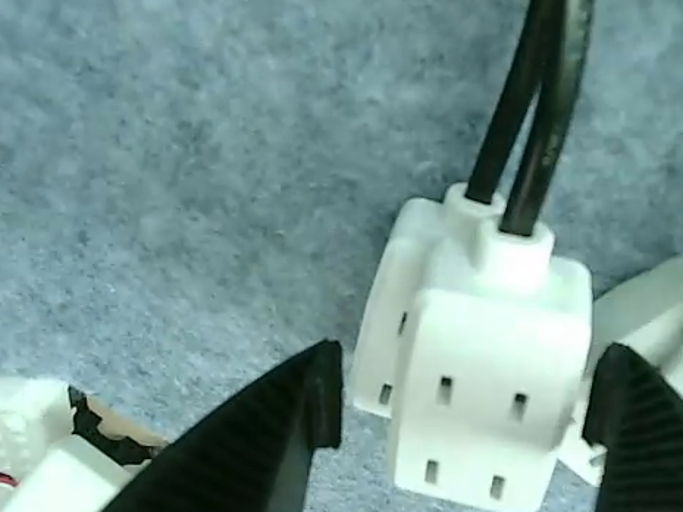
So how far is pixel <204, 395> from the white outlet socket at <481, 380>? Round it.
11 centimetres
So how far is pixel <517, 141> from pixel <282, 200>? Round it.
5 centimetres
So how far is pixel <384, 68> from pixel <276, 163>? Round it.
3 centimetres
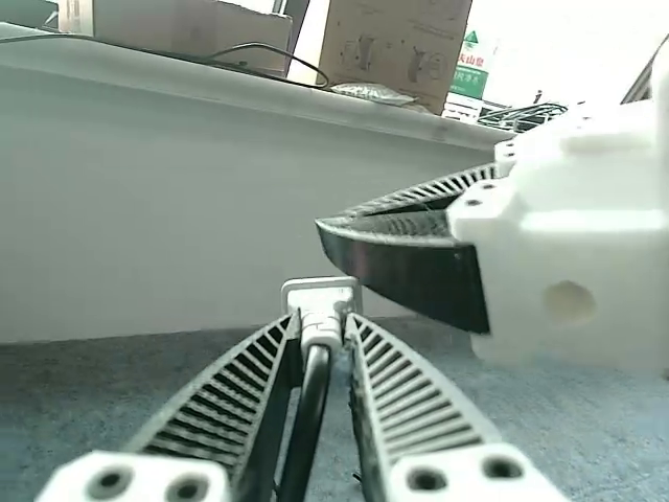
So how far is pixel <238, 170> from pixel <112, 27>? Round it.
16 centimetres
So how far is pixel <307, 261> from pixel <257, 320>? Round it.
9 centimetres
So how far is pixel <61, 103> from pixel <90, 98>? Round it.
2 centimetres
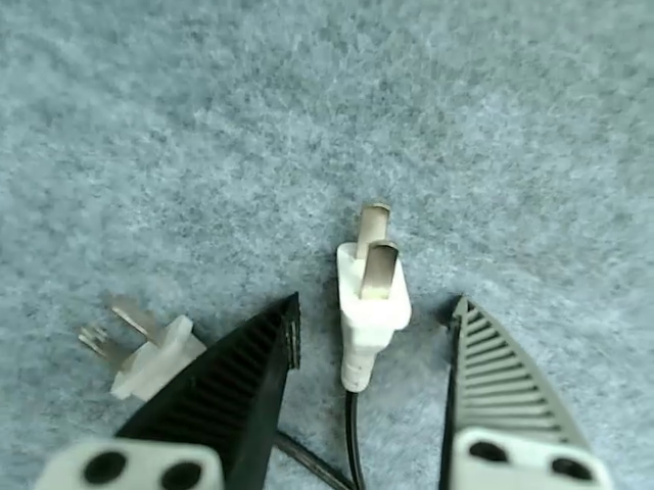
So how far is the grey carpet at <205, 123> from the two-prong plug at <373, 296>? Round it.
5 centimetres
So how far is pixel <186, 299> from pixel <408, 148>? Round it.
7 centimetres
So how far is pixel <565, 264> from pixel <243, 384>? Round it.
8 centimetres
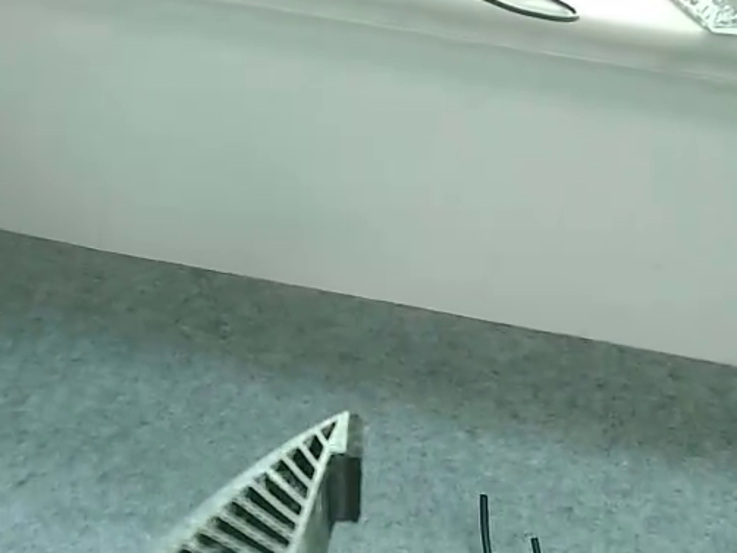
So how far is pixel <618, 310> from the pale wall at <394, 167>? Round it.
21 centimetres
So how far is pixel <467, 352> from pixel <586, 499>? Round it.
15 centimetres
So how far is pixel <403, 197> from pixel <46, 493>? Round it.
31 centimetres
